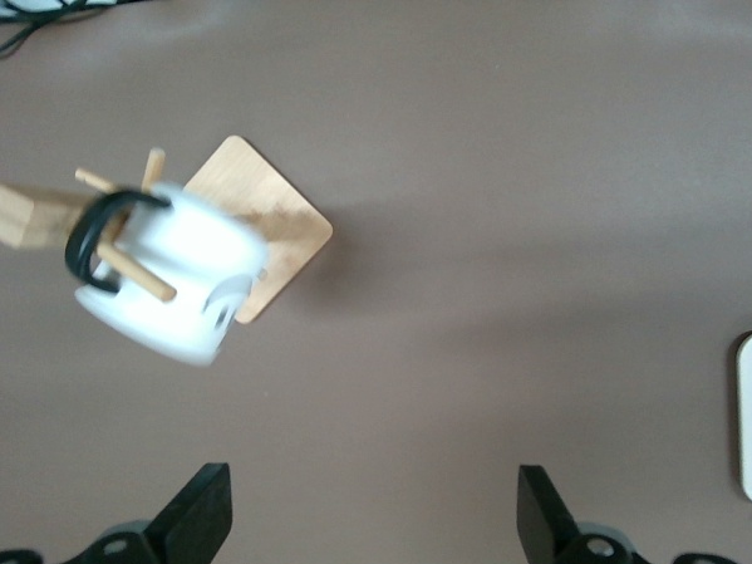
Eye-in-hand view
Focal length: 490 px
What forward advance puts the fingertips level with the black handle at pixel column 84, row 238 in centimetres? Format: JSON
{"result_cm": 10.2}
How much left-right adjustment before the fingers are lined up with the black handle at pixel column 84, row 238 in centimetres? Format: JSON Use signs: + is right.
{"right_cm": -16.2}
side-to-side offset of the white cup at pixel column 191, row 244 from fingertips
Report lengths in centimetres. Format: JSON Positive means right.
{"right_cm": -11.4}
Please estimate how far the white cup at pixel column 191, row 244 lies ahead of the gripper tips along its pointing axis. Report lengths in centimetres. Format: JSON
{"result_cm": 12.4}
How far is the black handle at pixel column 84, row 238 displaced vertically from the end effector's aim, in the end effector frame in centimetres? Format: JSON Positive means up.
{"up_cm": 9.0}
